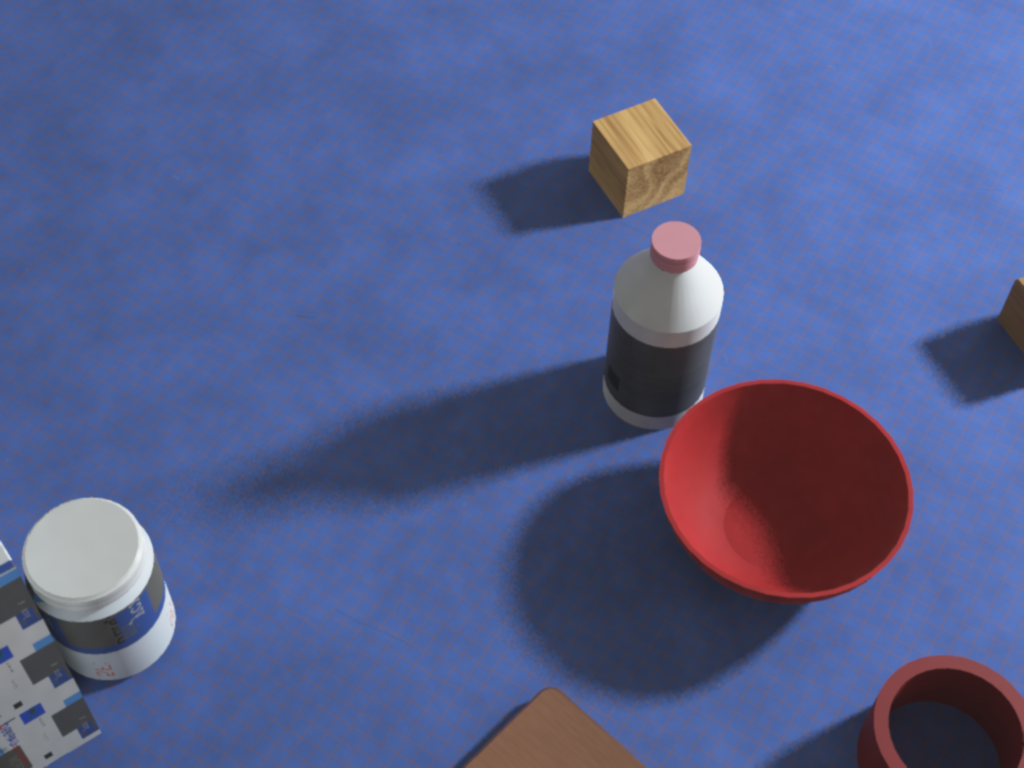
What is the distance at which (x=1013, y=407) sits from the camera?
42.19 inches

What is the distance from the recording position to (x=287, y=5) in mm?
1286

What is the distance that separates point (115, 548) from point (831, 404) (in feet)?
1.49

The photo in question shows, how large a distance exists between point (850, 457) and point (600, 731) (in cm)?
24.6

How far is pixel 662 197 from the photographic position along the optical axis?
3.828ft

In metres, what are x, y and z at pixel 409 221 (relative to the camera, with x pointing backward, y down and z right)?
(-1.157, -0.120, -0.076)

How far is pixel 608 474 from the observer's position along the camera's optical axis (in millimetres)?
1036

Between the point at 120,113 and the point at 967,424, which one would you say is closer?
the point at 967,424

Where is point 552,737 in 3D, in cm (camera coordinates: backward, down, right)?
(-91.9, 20.7, 2.4)

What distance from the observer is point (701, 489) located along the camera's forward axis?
39.97 inches

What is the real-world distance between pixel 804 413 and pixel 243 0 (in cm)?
59.4

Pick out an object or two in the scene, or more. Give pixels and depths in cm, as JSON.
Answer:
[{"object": "jar", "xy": [99, 588], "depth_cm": 86.6}, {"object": "bottle", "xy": [661, 329], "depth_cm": 96.6}]

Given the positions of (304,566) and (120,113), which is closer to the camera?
(304,566)

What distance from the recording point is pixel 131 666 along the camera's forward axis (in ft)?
3.06

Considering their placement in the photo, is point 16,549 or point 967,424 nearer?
point 16,549

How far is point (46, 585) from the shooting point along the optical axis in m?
0.87

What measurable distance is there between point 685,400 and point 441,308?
19.2 cm

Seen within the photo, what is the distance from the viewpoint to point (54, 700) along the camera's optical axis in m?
0.87
